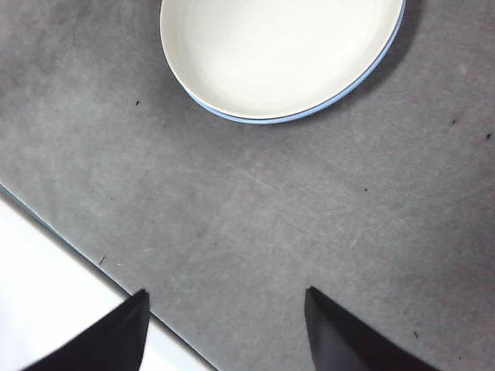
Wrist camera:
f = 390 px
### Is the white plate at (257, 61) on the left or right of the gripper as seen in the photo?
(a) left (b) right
b

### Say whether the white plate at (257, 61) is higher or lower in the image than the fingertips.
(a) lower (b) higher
b

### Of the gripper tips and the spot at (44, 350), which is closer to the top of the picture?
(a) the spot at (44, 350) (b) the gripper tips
b

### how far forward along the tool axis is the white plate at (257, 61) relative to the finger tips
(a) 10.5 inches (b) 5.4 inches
a

